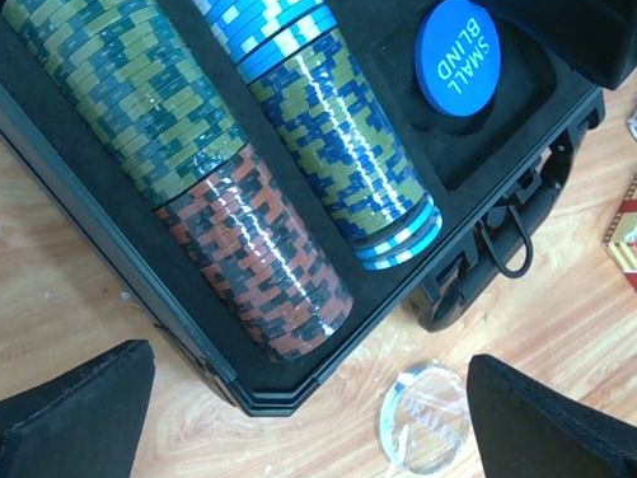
Q: Does the blue disc seen at (457, 52) lie left or right of the jaws?
A) left
B) right
A: B) right
Q: fingertips to the black case seen at (474, 154), forward component along the gripper's pointing direction only?
A) 46.7 centimeters
B) 24.5 centimeters
C) 12.8 centimeters
D) 6.7 centimeters
A: C) 12.8 centimeters
Q: Is the blue disc seen at (457, 52) still farther away than 30 centimeters along the line the tool tip is pointing?
A) No
B) Yes
A: A) No
Q: Would you say the black case seen at (474, 154) is left or right of the gripper?
A) right
B) left
A: A) right
